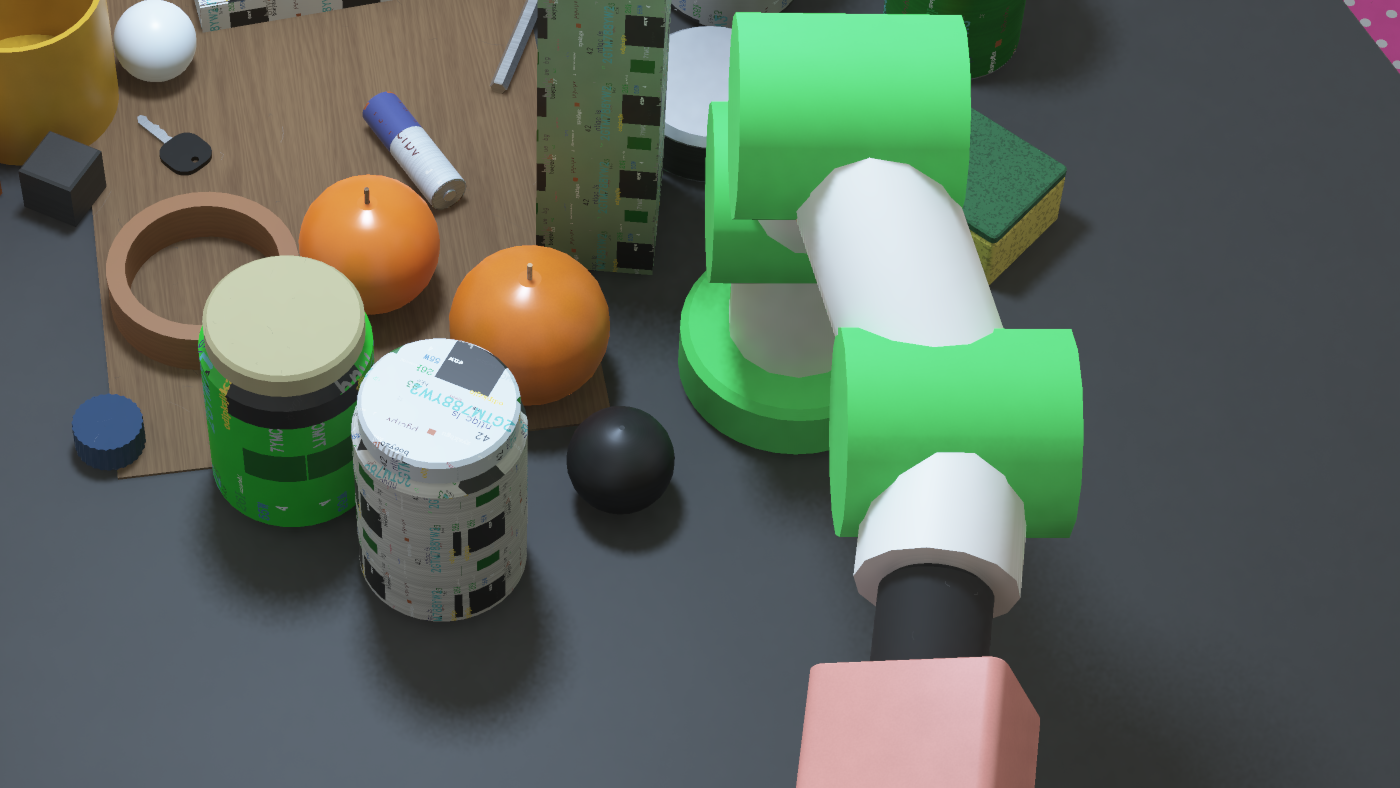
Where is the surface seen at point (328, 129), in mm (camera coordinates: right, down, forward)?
(-193, -137, 1787)

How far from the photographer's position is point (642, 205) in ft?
5.56

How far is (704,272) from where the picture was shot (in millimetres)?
1702

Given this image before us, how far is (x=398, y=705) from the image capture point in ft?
5.18

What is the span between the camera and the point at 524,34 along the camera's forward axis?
5.981 ft

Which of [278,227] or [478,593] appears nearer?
[478,593]

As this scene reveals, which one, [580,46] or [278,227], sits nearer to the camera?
[580,46]

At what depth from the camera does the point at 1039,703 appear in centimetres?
159.5

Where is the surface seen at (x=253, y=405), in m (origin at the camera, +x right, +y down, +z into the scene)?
(-0.202, 0.005, 1.556)

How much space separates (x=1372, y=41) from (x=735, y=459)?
452mm

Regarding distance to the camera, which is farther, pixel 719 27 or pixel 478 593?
pixel 719 27

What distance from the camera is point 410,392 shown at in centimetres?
153.2

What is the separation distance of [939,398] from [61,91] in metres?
0.59

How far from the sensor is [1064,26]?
6.090 feet

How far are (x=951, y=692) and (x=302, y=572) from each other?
1.434ft

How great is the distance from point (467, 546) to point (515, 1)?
40.4cm

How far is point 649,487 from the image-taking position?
1.62 metres

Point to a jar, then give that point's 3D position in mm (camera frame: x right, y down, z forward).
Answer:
(284, 388), at (-187, -2, 1546)
